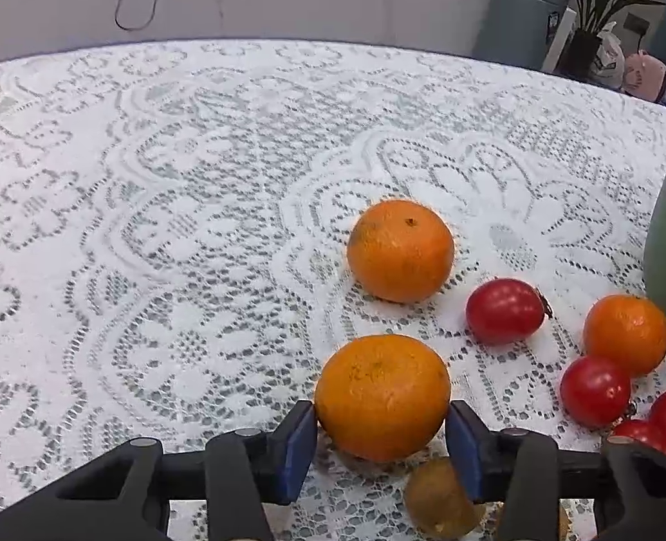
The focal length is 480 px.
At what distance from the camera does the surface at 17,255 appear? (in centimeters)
Approx. 20.7 centimeters.
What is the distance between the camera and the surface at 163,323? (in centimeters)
Approx. 19.6 centimeters.
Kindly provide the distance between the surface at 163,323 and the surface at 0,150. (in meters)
Approx. 0.202 meters.
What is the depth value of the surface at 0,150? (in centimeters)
Approx. 26.5 centimeters.
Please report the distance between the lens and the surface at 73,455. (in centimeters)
Approx. 14.8 centimeters.
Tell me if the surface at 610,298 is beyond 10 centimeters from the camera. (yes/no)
Yes.
